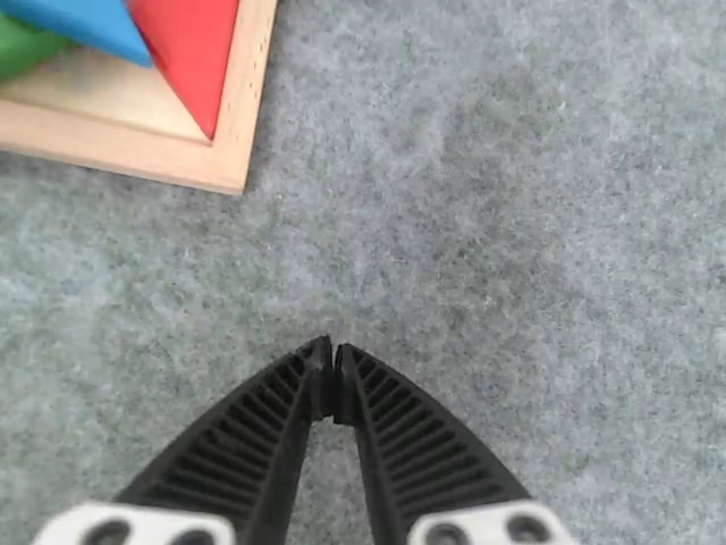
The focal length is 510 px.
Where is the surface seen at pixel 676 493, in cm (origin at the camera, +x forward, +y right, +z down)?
(16.7, 9.9, 7.2)

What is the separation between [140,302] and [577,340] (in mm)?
128

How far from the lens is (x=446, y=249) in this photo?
5.97 inches

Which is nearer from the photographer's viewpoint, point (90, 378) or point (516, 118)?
point (90, 378)

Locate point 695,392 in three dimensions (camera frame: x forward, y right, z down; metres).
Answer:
(0.172, 0.108, 0.040)

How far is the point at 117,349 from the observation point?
0.125 metres

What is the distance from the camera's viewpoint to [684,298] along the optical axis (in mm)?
174

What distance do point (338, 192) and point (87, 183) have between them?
0.207ft

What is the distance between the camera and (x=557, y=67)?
0.167 meters

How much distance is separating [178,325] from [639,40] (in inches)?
6.93

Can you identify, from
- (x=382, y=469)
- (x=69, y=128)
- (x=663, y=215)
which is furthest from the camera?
(x=663, y=215)

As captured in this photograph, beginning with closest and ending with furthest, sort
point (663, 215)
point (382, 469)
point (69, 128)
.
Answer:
point (382, 469), point (69, 128), point (663, 215)

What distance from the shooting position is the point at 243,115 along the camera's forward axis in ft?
0.427

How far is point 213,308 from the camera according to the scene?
132mm

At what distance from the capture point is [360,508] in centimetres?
13.7

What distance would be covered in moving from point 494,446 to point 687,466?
0.071 metres

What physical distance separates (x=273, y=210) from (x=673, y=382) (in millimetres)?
141

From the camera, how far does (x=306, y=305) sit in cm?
13.9

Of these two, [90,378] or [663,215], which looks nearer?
[90,378]

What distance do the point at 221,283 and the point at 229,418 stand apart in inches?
1.80

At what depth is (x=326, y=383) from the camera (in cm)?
11.9

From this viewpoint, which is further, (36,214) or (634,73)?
(634,73)

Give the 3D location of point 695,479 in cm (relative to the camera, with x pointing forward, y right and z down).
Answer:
(16.9, 10.6, 6.8)
